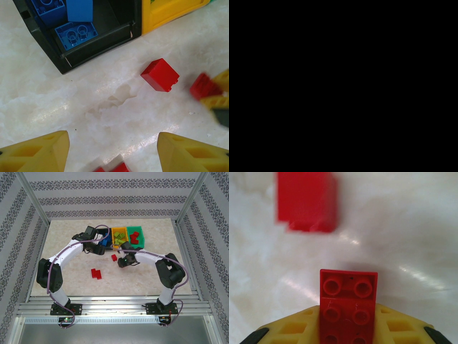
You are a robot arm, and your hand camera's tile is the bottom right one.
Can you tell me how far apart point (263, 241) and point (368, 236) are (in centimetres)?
9.3

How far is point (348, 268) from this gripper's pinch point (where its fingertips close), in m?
0.034

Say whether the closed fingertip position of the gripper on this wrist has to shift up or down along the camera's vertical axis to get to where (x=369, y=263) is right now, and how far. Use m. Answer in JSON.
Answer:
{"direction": "up", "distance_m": 0.032}

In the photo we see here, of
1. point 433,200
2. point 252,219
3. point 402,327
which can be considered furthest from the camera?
point 252,219

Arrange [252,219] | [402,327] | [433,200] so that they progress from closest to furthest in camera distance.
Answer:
1. [402,327]
2. [433,200]
3. [252,219]

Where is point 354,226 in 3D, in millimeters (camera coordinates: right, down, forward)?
(8, -25, 107)

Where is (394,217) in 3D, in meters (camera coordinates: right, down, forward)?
(0.037, -0.030, 0.101)

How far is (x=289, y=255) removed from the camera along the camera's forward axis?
12.2 centimetres

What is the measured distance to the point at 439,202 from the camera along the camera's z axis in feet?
0.307

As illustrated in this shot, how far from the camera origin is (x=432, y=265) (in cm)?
9.9

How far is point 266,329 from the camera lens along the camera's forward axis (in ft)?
0.203

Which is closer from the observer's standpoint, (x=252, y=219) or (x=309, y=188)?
(x=309, y=188)

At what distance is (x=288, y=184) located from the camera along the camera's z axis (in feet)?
0.268

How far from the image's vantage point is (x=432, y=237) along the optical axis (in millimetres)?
97

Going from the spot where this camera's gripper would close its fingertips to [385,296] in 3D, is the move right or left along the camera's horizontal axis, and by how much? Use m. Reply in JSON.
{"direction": "right", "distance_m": 0.032}

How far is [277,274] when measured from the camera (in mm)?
127

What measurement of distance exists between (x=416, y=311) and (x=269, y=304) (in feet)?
0.419

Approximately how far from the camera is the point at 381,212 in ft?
0.335

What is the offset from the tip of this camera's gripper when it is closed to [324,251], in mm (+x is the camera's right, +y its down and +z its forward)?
(-16, -42, 22)

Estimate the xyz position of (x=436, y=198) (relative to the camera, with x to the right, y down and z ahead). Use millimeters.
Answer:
(62, -41, 94)

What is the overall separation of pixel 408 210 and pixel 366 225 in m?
0.031

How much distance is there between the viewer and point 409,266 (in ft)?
0.336

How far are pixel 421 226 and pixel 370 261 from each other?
0.140 feet

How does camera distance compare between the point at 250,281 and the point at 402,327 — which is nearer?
the point at 402,327

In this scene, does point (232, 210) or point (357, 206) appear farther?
point (232, 210)

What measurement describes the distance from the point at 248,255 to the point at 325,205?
9.9 cm

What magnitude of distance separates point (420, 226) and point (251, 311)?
0.551 ft
